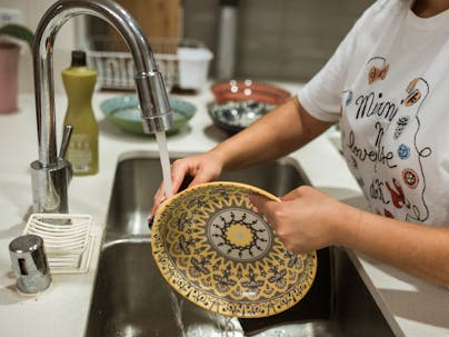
* **the green ceramic bowl at [132, 114] depth estimate:** 1.66 meters.
* **the yellow patterned plate at [228, 253] z distance from camera:** 1.21 meters.
* **the green bottle at [81, 115] depth from viewpoint:** 1.37 meters.
